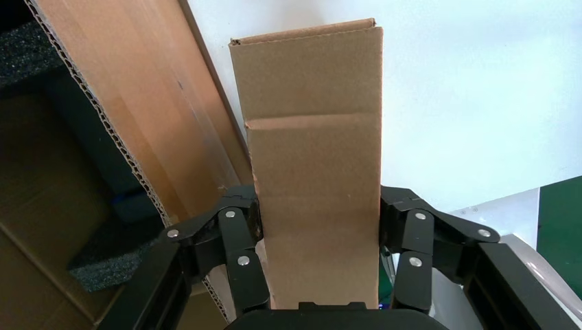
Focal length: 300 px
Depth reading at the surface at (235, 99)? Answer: ~0.353 m
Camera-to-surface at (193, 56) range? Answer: ~0.304 m
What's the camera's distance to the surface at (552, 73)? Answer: ~0.355 m
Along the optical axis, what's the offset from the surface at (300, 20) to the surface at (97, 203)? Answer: ~0.150 m
